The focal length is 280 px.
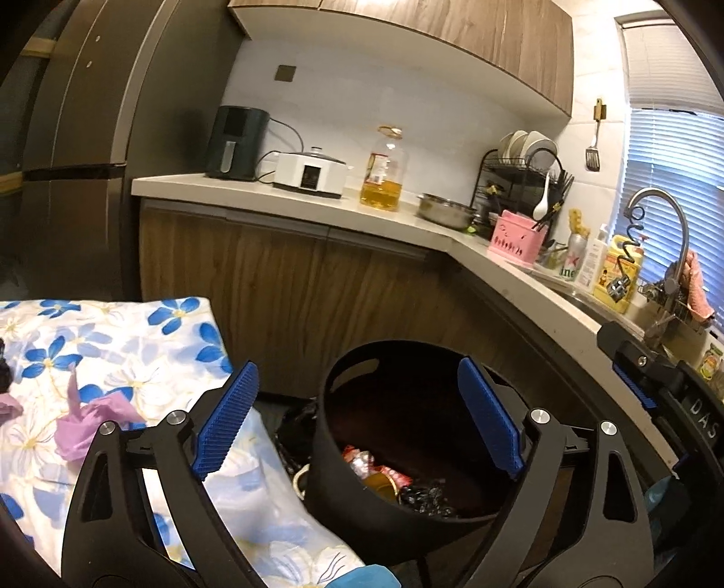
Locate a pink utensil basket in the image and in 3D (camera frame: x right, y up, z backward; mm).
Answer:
[518,240], at (456, 136, -685)

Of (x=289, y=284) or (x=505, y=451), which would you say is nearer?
(x=505, y=451)

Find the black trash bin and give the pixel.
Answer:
[344, 452]

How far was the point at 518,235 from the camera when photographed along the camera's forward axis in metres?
0.69

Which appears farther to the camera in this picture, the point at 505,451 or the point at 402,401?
the point at 402,401

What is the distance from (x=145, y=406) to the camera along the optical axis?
198 millimetres

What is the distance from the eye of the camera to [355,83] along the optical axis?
101.4 centimetres

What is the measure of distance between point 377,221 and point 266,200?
0.29 meters

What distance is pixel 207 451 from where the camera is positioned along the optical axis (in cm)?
6.1

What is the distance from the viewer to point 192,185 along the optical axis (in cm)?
61.6

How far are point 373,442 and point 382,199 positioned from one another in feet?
2.89

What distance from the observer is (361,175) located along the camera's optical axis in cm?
118.2

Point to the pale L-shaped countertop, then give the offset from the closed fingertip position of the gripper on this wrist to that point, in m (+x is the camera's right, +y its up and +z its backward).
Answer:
[290, 206], offset (-0.176, 0.244, -0.543)

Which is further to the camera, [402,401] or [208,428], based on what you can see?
[402,401]

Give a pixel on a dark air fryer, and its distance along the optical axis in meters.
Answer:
(236,143), 0.853 meters

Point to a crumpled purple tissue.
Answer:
(86, 425)

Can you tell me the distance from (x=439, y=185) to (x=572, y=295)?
812mm

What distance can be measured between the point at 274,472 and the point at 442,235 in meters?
0.70

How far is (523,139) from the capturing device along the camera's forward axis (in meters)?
0.87

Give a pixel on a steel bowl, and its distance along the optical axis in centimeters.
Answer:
[446, 216], 105.6 centimeters

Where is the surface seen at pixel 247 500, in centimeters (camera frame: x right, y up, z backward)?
(-8.6, -16.4, -15.3)

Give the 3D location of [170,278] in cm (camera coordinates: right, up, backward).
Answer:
(-59.3, 3.0, -72.5)

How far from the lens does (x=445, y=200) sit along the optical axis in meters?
1.04
